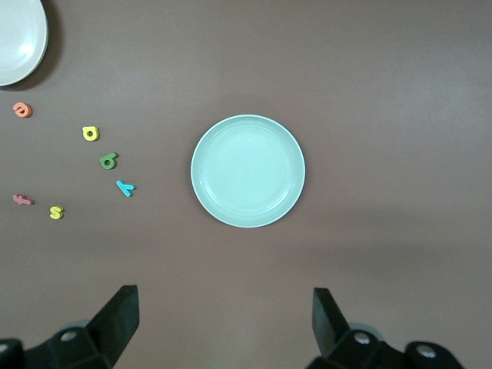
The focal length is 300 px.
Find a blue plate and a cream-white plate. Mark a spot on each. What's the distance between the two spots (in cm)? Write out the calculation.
Blue plate: pixel (248, 168), depth ≈ 53.6 cm
Cream-white plate: pixel (23, 17), depth ≈ 49.9 cm
Gap across the image ≈ 45.7 cm
Depth gap = 53.6 - 49.9 = 3.7 cm
Total distance = √(gap across the image² + depth gap²) = √(45.7² + 3.7²) = 45.8 cm
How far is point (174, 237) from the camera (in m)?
0.57
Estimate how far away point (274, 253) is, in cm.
56.4
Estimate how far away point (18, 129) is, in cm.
53.9
